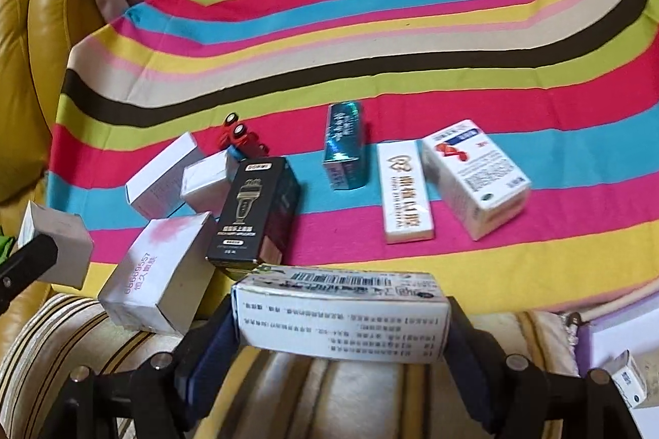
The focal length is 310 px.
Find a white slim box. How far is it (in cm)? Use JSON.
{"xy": [407, 212], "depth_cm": 19.7}
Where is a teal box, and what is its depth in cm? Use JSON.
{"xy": [345, 164], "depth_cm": 21.4}
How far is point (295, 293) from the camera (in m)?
0.096
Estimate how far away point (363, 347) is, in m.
0.095
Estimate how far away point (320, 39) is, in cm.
40.3
